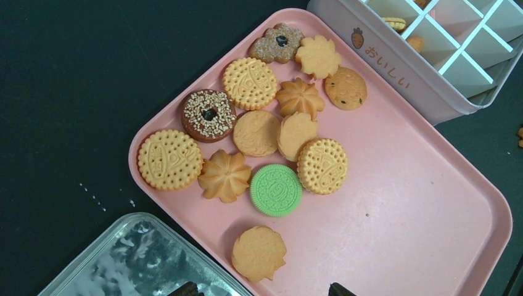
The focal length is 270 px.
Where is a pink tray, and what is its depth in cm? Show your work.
Location: (404, 235)
Endpoints: (242, 282), (410, 105)
Span in pixels = sqrt((410 - 242)**2 + (282 - 105)**2) = 244 px
Physical span ~ 21.9 cm
Distance = focal length * physical span / span in pixels = 270 * 21.9 / 244 = 24.2 cm
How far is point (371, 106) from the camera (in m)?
0.261
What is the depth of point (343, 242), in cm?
23.2
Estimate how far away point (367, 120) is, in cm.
25.7
